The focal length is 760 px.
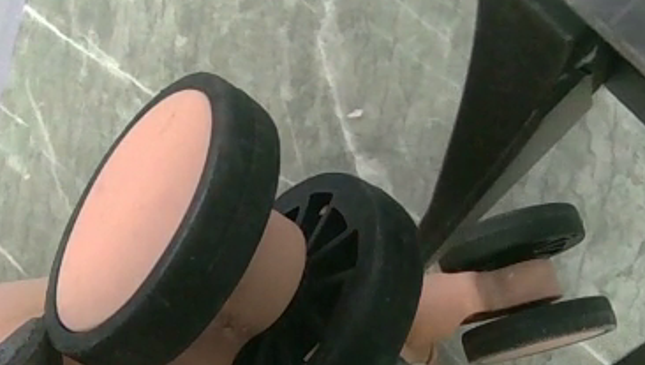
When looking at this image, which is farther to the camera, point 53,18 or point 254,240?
point 53,18

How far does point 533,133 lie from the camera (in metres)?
0.16

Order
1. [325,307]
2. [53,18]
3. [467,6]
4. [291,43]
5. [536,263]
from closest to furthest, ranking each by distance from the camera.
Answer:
[325,307] → [536,263] → [467,6] → [291,43] → [53,18]

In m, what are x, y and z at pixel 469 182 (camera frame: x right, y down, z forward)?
(0.034, 0.000, 0.183)

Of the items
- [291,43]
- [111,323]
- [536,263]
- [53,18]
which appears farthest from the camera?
[53,18]

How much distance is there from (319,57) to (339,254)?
30.1 centimetres

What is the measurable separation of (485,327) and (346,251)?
0.470ft

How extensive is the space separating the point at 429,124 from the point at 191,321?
11.83 inches

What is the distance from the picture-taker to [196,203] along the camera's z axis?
0.12 m

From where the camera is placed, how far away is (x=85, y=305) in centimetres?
12.6

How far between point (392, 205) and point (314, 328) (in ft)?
0.09

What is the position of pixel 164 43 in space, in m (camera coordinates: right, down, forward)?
(-0.097, -0.085, 0.470)

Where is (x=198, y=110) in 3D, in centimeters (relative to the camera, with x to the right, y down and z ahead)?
(-2.2, -1.3, 13.6)

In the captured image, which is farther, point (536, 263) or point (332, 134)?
point (332, 134)

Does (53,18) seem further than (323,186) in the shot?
Yes

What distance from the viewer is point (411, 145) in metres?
0.41

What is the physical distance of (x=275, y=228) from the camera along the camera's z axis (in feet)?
0.45

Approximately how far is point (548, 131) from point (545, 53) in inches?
1.34

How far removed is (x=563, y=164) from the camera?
1.240 ft

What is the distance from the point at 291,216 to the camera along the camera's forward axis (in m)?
0.16

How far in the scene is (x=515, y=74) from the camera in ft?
0.50

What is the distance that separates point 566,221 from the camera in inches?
11.05

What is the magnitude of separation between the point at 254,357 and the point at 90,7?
0.41m
